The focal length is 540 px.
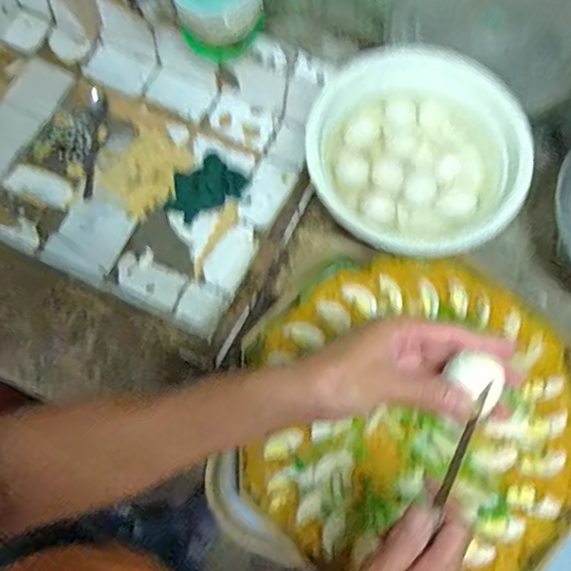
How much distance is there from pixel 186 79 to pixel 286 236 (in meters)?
0.351

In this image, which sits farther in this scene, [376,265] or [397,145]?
[397,145]

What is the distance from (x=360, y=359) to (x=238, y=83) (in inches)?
23.23

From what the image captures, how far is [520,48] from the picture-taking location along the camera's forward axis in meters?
0.649

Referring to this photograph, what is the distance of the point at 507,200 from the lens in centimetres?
60.6

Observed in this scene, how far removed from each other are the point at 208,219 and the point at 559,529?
571 mm

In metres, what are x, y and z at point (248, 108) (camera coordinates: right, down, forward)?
(-0.058, -0.276, 0.846)

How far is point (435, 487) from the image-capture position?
53.7 cm

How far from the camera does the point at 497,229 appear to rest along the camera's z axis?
1.987 ft

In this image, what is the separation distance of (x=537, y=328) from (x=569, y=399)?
0.080 m

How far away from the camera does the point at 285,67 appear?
770 millimetres

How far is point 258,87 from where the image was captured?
81.6 cm

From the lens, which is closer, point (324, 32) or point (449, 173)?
point (449, 173)

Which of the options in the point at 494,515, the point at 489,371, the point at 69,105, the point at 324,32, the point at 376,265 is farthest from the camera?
the point at 69,105

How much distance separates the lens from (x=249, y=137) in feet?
2.767

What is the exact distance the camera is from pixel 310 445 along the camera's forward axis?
55.1 centimetres

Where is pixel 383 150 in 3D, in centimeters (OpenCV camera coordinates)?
(12.4, -17.1, 68.5)

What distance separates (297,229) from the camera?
0.688 metres

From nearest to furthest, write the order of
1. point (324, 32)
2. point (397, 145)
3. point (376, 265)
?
1. point (376, 265)
2. point (397, 145)
3. point (324, 32)

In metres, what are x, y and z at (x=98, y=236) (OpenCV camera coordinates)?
(-0.270, -0.071, 0.783)

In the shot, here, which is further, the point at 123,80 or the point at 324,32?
the point at 123,80

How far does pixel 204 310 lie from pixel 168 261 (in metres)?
0.092

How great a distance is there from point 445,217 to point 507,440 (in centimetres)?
26.7
